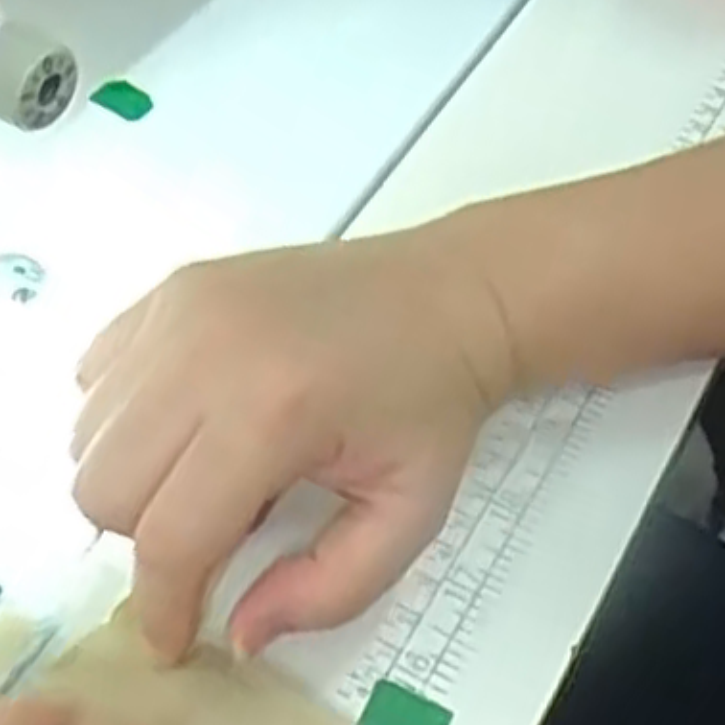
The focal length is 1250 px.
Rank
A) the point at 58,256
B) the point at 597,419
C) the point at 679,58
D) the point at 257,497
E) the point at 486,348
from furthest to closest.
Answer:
the point at 58,256
the point at 679,58
the point at 597,419
the point at 486,348
the point at 257,497

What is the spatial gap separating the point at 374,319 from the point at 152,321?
5.3 centimetres

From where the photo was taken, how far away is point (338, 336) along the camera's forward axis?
29.9 cm

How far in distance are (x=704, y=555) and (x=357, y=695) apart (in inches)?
10.16

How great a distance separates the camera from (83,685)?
300 mm

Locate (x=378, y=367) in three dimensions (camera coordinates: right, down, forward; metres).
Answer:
(0.004, 0.001, 0.296)

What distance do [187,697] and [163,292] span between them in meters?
0.10

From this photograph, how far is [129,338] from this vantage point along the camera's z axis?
0.31 meters

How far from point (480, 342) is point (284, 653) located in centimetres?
8.8

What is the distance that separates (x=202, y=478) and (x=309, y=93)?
25.2cm

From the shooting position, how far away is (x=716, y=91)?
16.70 inches

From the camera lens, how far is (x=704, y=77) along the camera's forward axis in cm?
42.9

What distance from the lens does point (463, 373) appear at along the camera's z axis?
1.010ft

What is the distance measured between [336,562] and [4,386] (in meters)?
0.12

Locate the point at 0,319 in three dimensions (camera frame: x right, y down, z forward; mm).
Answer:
(-102, -13, 369)

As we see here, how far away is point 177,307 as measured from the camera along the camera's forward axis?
30.3cm

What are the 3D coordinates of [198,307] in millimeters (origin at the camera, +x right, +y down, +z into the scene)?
(-38, -13, 300)

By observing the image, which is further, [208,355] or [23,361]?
[23,361]

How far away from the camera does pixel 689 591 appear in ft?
1.63

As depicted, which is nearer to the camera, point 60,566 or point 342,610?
point 342,610

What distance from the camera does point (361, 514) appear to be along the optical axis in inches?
11.62

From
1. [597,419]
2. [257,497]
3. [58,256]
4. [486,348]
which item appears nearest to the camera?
[257,497]

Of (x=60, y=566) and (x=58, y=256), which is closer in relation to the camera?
(x=60, y=566)
